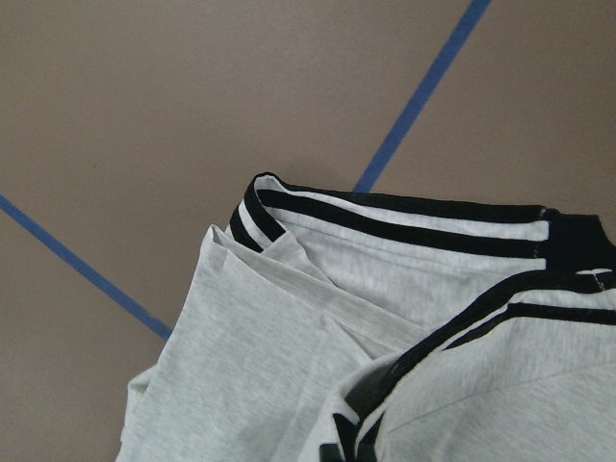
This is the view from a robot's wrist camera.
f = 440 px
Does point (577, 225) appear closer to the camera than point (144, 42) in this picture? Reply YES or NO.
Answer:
YES
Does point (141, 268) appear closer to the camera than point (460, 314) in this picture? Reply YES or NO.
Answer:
NO
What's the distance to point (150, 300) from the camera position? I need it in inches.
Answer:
12.9 in or so.
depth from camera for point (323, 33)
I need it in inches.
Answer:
The depth is 11.4 in.
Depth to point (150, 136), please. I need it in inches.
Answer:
Approximately 12.9 in.
